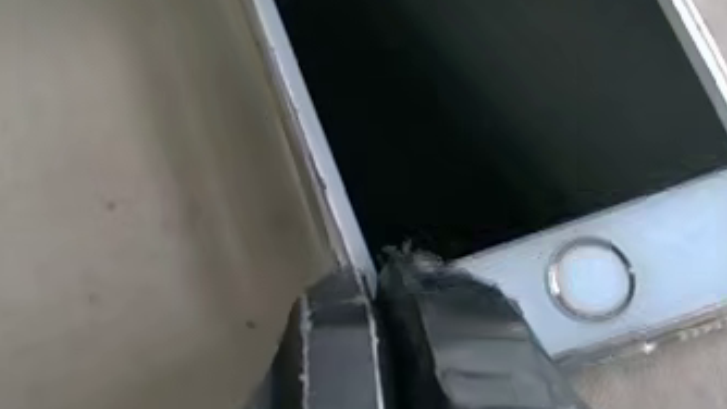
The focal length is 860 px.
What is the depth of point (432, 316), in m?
0.075
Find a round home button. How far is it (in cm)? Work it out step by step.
Pixel: (593, 281)
Opposite edges: (557, 303), (624, 258)
Apparent size = √((624 - 557)² + (303 - 258)²) = 81 px
True size ≈ 1.0 cm
Depth = focal length · true size / apparent size = 860 · 1.0 / 81 = 10.6 cm
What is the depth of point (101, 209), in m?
0.117
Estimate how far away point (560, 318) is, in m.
0.102
